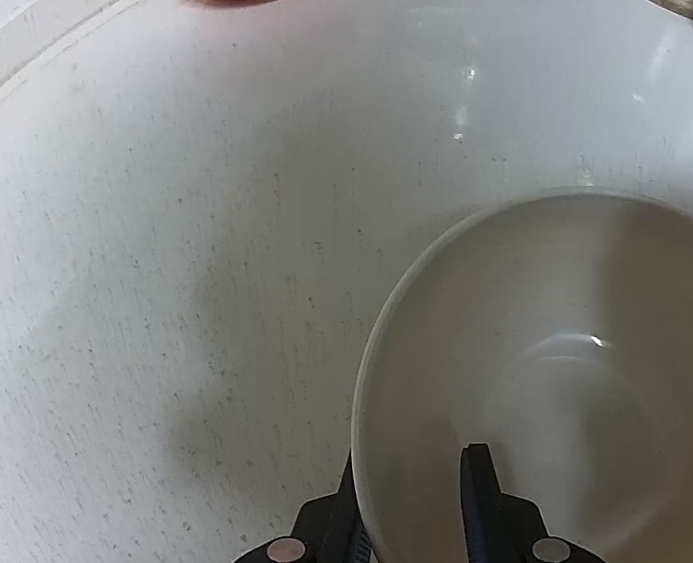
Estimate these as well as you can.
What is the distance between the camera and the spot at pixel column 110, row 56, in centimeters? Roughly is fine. approximately 27 cm
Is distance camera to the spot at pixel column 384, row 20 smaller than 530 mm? yes
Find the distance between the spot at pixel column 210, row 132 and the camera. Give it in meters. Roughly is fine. approximately 0.22 m
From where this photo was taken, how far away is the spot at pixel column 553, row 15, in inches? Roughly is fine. approximately 10 in
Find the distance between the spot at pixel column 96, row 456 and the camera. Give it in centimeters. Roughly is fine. approximately 15 cm
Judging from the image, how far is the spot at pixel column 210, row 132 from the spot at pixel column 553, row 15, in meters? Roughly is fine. approximately 0.22 m
